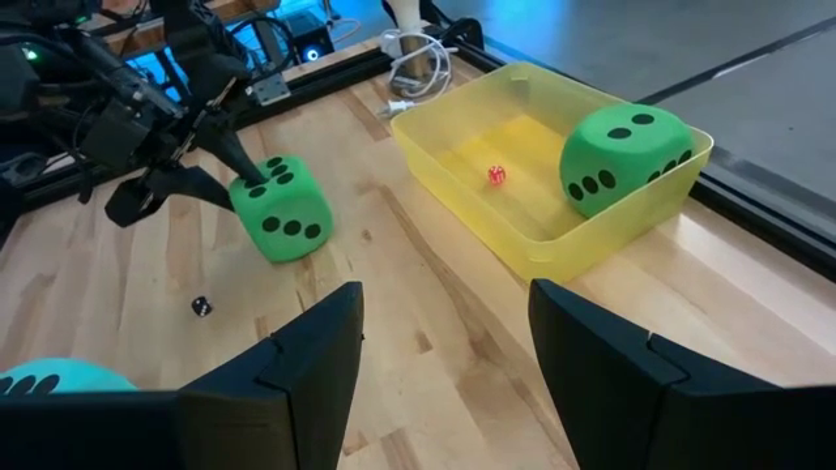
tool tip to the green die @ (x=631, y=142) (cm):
28.5
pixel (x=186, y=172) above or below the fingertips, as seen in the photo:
above
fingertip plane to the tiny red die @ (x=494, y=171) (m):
0.352
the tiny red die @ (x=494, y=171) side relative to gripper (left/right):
right
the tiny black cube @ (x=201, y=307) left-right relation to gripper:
left
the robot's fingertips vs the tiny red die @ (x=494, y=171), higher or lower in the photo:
lower
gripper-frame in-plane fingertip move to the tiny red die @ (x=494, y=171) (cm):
right 7.1 and down 4.2
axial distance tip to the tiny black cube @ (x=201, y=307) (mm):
255
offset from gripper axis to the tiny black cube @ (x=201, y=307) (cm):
left 21.5 and down 15.1
